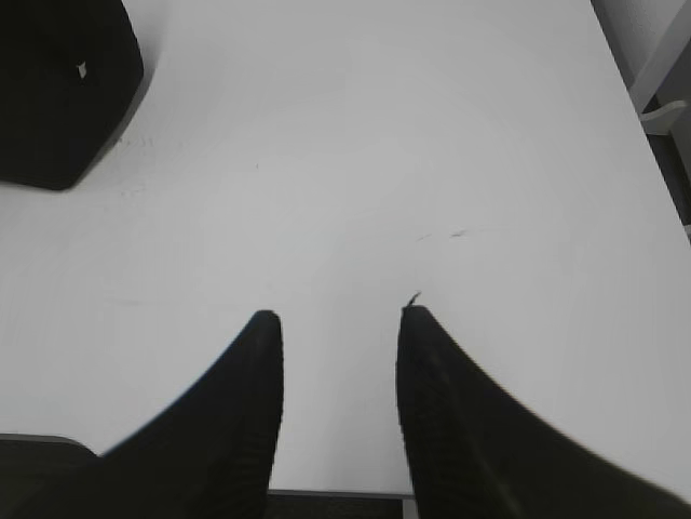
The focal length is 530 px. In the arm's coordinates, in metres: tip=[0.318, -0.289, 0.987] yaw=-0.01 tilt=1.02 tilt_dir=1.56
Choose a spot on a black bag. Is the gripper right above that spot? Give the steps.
Black bag: at (65, 88)
Going straight down, the gripper lands at: (334, 499)
Offset right in the image: about -0.176 m
Offset up in the image: about 0.234 m
Image right, in the arm's axes = (cos(yaw), sin(yaw)) = (cos(-0.01), sin(-0.01)) = (1.000, -0.010)
Image up, in the arm's axes = (-sin(yaw), cos(yaw)) = (0.010, 1.000)
Move = offset right * image right + offset up * image up = -0.176 * (1.000, -0.010) + 0.234 * (0.010, 1.000) = (-0.174, 0.236) m
Goal = tip + move = (0.318, -0.289) + (-0.174, 0.236) = (0.144, -0.053) m
Length of the move = sqrt((-0.174)^2 + 0.236^2) = 0.293 m
Lined up (within 0.02 m)? 0.293 >= 0.02, so no
